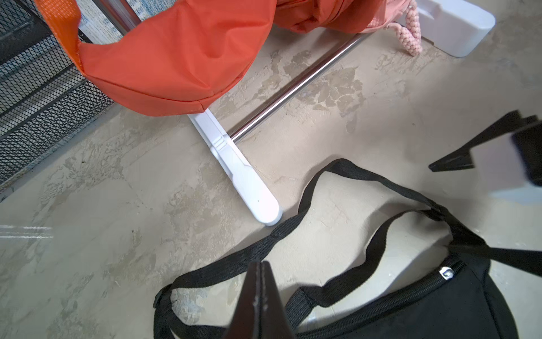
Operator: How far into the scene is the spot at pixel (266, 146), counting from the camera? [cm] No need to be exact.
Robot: Approx. 29 cm.
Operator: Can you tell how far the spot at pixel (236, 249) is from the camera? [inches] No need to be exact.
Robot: Approx. 10 in.
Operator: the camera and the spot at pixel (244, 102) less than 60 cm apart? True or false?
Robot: True.
